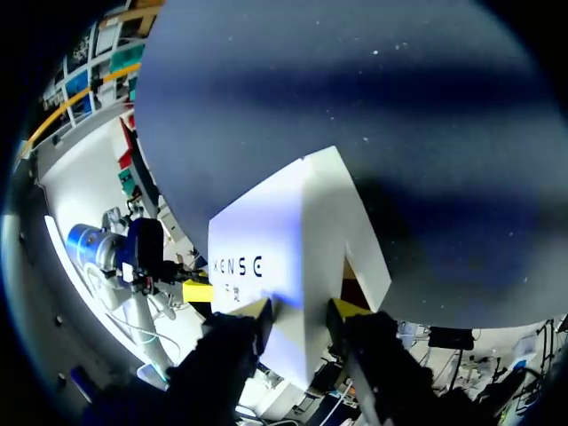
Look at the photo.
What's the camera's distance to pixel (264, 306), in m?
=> That's 0.090 m.
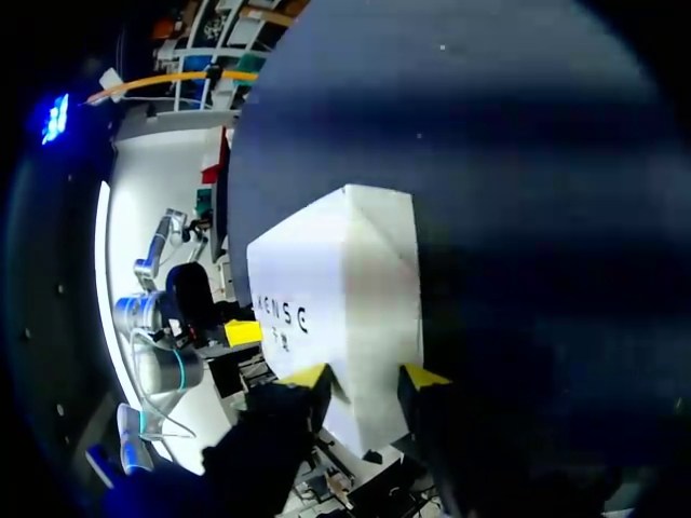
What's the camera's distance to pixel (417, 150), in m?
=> That's 0.104 m.
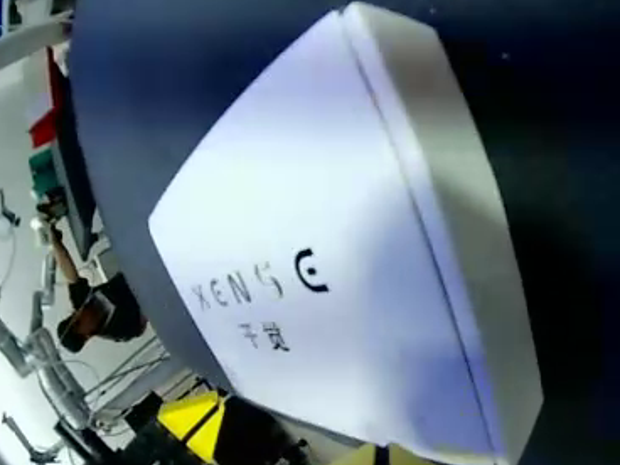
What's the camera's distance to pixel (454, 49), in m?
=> That's 0.094 m.
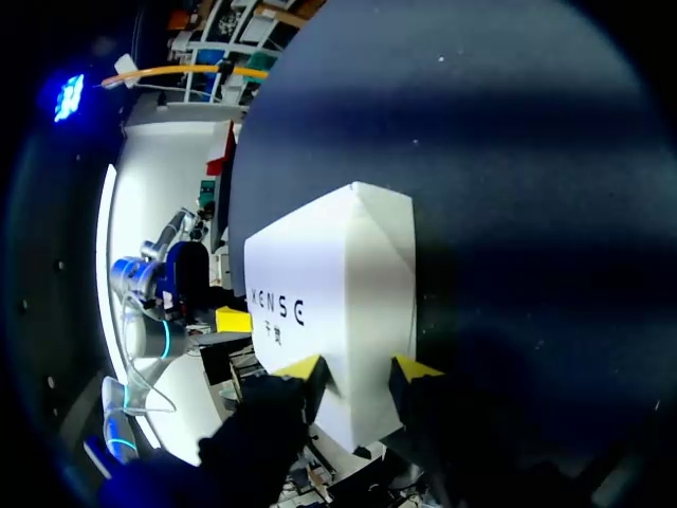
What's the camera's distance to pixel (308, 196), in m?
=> That's 0.208 m.
